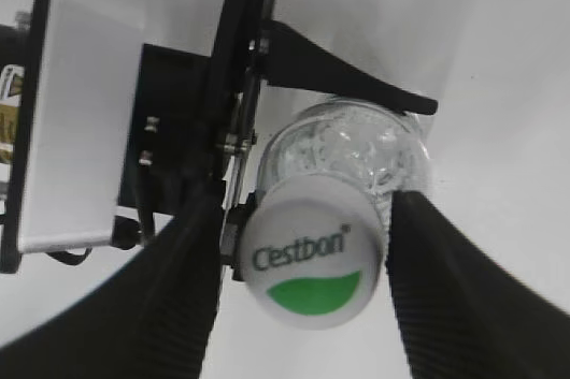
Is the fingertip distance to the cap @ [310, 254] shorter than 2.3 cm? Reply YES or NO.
YES.

